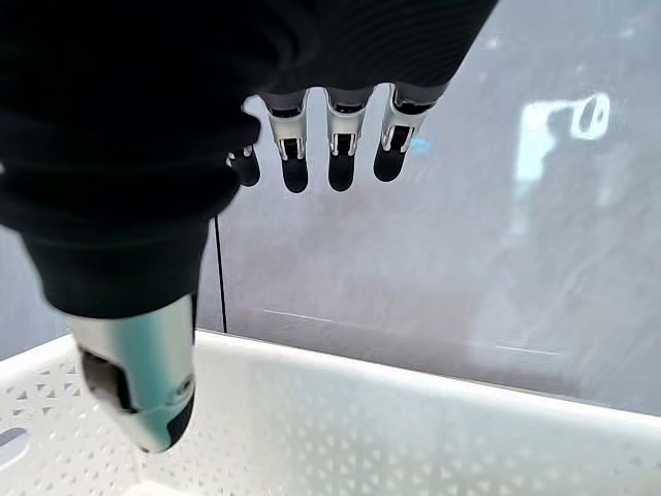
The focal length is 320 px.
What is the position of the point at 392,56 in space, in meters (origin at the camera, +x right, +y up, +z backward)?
(0.018, 0.047, -0.074)

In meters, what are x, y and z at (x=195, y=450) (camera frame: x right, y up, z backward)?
(-0.110, -0.174, -0.303)

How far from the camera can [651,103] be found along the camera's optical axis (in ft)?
0.931

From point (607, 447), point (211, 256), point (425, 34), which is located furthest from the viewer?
point (211, 256)

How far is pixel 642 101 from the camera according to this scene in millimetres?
285

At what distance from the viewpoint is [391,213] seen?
0.360 m

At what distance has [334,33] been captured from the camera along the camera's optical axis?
6.6 centimetres

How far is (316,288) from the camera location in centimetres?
39.5

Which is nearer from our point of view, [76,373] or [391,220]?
[76,373]

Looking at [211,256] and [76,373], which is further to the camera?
[211,256]

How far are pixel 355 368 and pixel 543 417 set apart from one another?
12.5 cm

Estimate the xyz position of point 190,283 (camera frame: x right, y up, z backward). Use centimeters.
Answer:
(-2.4, -0.4, -6.3)

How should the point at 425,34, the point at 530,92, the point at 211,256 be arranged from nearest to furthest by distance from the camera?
1. the point at 425,34
2. the point at 530,92
3. the point at 211,256

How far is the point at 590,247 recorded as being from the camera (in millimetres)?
313

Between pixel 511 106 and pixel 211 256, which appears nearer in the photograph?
pixel 511 106

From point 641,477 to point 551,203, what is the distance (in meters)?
0.229

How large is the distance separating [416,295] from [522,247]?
0.113 metres

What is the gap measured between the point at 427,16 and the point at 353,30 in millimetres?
14

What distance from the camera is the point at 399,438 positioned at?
24.1 centimetres

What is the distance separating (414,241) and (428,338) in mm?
110

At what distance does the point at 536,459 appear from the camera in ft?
0.711

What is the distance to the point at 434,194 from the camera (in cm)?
34.6

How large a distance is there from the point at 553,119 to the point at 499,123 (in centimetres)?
4.6
